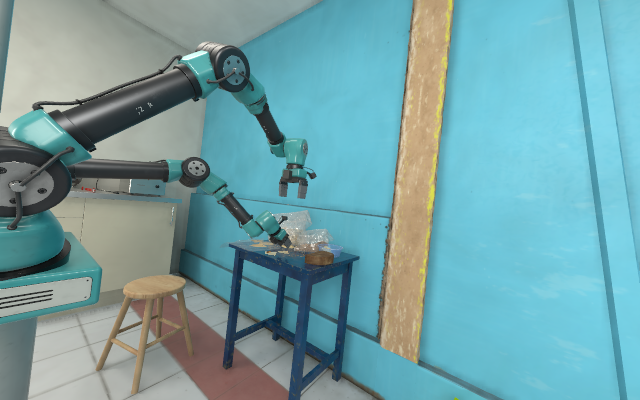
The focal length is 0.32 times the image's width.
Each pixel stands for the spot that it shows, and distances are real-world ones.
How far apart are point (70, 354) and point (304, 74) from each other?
236.8cm

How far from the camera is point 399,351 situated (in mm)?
1151

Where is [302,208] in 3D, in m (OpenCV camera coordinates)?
(-0.129, 0.063, 1.659)

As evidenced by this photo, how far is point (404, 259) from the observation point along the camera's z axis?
3.834 feet

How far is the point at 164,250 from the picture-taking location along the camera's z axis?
2.036 metres

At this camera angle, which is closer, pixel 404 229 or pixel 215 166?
pixel 404 229

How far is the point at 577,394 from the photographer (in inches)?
32.18

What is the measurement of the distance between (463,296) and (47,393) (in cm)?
197.7

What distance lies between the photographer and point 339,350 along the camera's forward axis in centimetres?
129.0

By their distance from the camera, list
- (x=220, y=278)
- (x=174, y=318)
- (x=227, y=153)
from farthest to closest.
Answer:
1. (x=227, y=153)
2. (x=220, y=278)
3. (x=174, y=318)

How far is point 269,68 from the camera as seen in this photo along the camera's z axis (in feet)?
6.900

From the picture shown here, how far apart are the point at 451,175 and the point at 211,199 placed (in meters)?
2.258

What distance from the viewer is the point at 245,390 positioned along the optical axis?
3.827ft

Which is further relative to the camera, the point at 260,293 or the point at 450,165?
the point at 260,293

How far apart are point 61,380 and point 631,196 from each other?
2.550 m

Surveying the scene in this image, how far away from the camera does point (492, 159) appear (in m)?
1.014

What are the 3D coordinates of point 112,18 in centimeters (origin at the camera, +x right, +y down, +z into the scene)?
(-190.7, -166.8, 206.3)

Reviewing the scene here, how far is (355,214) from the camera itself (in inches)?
55.08

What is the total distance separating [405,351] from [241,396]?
2.810 feet

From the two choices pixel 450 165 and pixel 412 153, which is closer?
pixel 450 165

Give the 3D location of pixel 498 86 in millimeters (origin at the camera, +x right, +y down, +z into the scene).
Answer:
(812, -516, 1021)

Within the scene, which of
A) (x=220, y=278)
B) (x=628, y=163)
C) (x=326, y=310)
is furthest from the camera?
(x=220, y=278)

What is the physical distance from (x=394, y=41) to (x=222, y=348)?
7.349 feet
